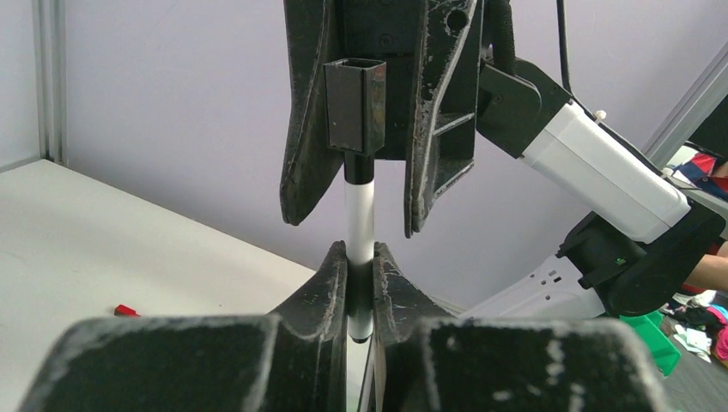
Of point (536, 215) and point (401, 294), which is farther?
point (536, 215)

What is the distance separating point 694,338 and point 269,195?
307.4 cm

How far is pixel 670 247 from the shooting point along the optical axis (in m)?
0.325

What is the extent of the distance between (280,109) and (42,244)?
42.0cm

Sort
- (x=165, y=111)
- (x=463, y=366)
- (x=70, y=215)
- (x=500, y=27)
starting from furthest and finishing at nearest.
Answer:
1. (x=165, y=111)
2. (x=70, y=215)
3. (x=500, y=27)
4. (x=463, y=366)

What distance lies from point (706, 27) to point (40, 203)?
106.4cm

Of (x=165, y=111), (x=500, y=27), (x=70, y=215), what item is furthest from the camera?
(x=165, y=111)

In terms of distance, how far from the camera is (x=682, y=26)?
0.525m

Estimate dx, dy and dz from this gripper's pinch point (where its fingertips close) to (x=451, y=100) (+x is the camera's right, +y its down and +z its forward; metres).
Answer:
(0.040, -0.066, 0.016)

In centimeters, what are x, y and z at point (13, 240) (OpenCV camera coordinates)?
(-51.7, 4.9, 53.6)

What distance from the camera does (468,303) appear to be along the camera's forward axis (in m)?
0.790

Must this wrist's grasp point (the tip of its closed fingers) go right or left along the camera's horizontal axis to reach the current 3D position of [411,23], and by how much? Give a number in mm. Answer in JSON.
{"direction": "right", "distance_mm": 18}

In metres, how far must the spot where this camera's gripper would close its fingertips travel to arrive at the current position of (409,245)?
0.607

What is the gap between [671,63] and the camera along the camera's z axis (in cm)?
54.6

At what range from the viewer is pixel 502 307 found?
1.392 ft

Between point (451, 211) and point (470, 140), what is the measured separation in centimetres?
54.6

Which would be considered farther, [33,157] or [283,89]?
[33,157]

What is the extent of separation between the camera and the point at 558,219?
0.685m

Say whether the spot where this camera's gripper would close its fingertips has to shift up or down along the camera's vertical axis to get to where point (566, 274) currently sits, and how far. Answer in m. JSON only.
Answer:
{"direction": "down", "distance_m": 0.053}

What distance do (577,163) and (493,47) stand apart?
121mm

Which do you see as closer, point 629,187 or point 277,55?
point 629,187

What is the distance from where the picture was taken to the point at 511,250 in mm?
723

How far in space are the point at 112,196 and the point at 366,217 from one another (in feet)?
2.449

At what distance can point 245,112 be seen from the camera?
0.671 m

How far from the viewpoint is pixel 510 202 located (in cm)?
68.1

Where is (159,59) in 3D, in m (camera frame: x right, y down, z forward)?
(-0.367, -0.262, 0.649)

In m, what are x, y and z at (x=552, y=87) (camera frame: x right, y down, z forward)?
(0.129, -0.083, 0.253)
